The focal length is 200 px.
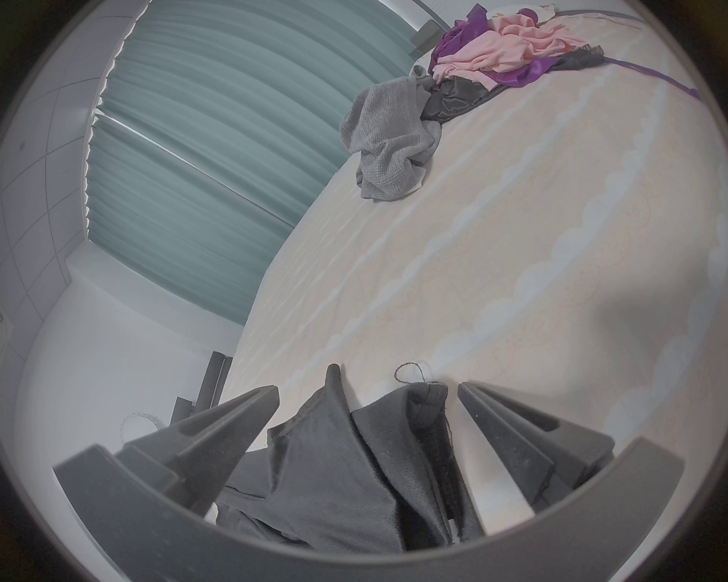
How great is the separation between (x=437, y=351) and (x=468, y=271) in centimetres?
5.4

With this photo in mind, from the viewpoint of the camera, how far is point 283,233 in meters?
1.616

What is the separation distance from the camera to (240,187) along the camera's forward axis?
127.8 centimetres

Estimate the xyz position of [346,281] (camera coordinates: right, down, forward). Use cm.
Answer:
(-2.1, -1.2, 24.4)

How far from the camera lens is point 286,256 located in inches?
32.59

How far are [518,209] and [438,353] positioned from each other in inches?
4.26

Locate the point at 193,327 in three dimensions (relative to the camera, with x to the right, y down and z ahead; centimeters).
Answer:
(-196.6, 42.5, 181.5)

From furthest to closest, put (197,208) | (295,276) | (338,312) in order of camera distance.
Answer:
(197,208) → (295,276) → (338,312)

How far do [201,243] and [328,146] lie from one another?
1491 millimetres

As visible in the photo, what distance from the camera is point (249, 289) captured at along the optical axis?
6.675 ft

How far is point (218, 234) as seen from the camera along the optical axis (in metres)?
1.526

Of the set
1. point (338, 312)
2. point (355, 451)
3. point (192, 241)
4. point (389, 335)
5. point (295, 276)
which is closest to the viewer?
point (355, 451)

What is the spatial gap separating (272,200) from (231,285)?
3.774ft

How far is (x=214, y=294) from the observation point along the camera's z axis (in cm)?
196.2

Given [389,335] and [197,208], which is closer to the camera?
[389,335]

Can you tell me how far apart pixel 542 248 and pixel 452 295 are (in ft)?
0.198

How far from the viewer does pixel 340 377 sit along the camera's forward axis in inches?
6.37

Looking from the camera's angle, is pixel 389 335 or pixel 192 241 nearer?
pixel 389 335

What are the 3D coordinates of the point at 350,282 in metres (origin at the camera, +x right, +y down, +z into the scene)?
(-0.015, -0.010, 0.234)

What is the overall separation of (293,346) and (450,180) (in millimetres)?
299

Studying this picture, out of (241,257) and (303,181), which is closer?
(303,181)

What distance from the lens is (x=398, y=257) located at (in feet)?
0.600

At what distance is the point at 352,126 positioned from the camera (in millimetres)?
251
